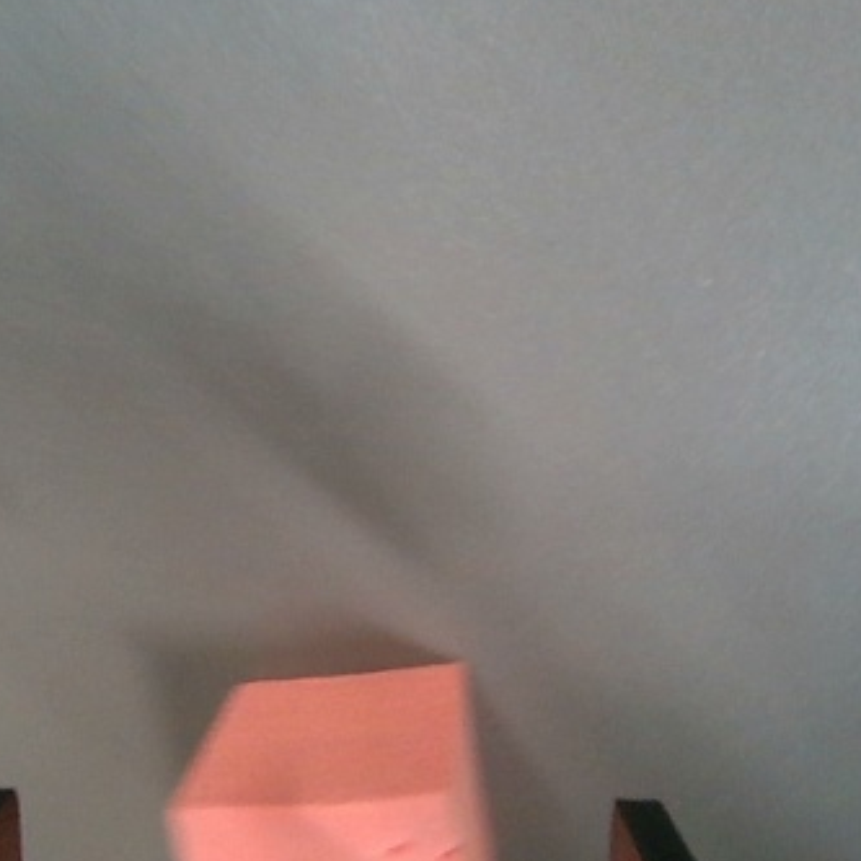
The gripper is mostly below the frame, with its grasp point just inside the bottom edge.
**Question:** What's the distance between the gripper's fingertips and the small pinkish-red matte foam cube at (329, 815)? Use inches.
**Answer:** 1.6 inches.

